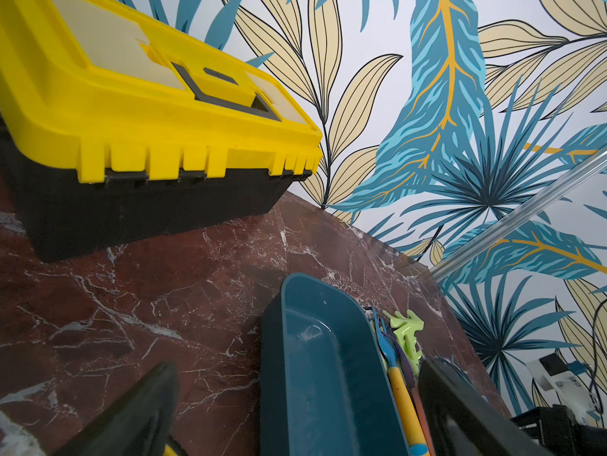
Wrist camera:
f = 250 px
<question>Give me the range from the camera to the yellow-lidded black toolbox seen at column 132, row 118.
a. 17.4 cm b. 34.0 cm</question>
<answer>a</answer>
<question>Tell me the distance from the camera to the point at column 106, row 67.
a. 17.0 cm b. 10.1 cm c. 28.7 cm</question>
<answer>a</answer>
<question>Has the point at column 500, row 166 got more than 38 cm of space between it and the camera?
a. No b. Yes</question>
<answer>b</answer>
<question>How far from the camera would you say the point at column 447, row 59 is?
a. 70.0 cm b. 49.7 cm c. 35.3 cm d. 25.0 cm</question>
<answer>b</answer>
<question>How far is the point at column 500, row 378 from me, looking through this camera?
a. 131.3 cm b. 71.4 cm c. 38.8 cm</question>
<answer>b</answer>
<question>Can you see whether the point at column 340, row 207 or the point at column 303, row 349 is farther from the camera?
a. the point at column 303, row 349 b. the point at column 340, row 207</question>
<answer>b</answer>
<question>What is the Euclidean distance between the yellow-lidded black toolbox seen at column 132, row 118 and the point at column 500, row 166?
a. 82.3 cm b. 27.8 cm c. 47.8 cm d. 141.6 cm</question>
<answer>a</answer>
